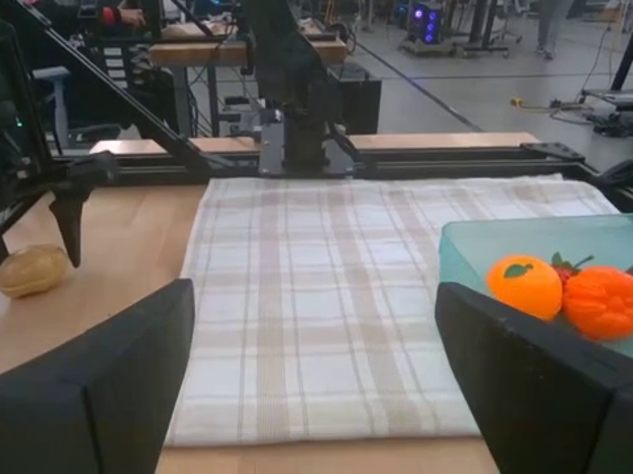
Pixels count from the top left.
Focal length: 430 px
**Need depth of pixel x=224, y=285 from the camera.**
~38.0 centimeters.

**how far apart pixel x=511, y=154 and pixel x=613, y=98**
~375.6 centimeters.

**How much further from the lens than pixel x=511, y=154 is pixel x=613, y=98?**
~296.0 centimeters.

